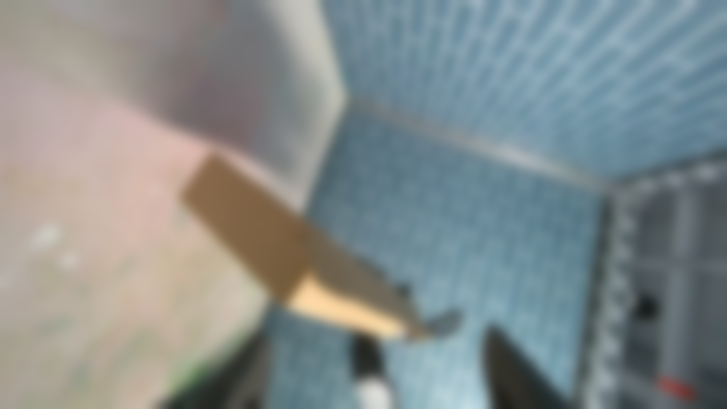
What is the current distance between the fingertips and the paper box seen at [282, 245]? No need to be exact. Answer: 14 cm
